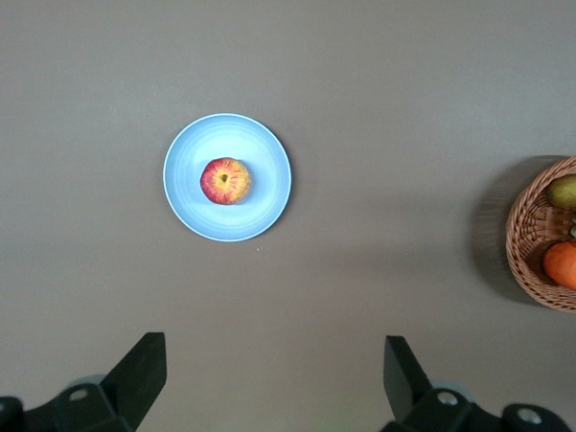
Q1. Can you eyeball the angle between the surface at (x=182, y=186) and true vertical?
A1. 69 deg

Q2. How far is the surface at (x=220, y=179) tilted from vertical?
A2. 83 deg

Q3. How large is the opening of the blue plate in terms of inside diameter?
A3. 0.18 m

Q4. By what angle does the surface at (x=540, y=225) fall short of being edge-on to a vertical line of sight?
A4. 88 deg

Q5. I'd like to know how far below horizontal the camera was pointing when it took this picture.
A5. 80 deg

